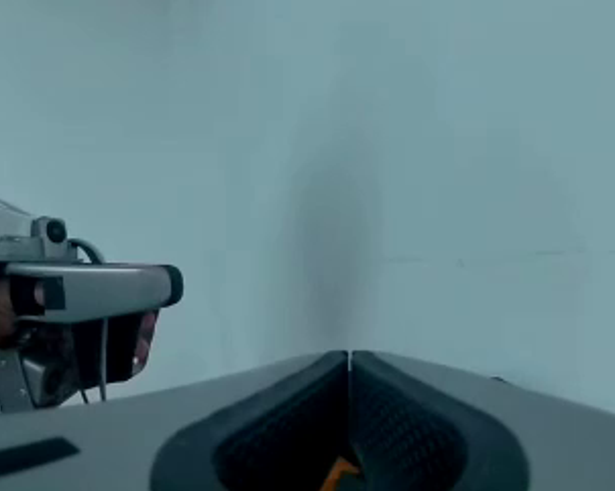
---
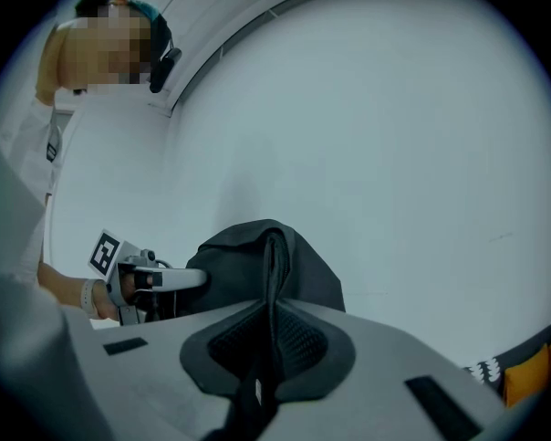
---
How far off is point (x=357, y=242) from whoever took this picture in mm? 299
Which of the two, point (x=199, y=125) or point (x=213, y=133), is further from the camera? point (x=199, y=125)
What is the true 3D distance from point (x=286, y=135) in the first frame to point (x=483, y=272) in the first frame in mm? 524
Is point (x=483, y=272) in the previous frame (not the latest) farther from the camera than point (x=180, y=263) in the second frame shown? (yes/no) No
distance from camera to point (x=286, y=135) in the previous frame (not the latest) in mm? 704
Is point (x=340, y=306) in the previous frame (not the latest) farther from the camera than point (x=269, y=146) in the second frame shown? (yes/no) Yes
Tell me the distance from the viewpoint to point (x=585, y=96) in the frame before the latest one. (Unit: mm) 271
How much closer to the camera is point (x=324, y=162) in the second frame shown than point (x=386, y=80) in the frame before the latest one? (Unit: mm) 138
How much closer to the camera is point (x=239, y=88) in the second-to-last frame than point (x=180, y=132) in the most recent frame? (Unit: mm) 162
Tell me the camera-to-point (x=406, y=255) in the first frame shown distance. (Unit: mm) 540
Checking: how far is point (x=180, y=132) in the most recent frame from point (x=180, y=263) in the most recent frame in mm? 1102
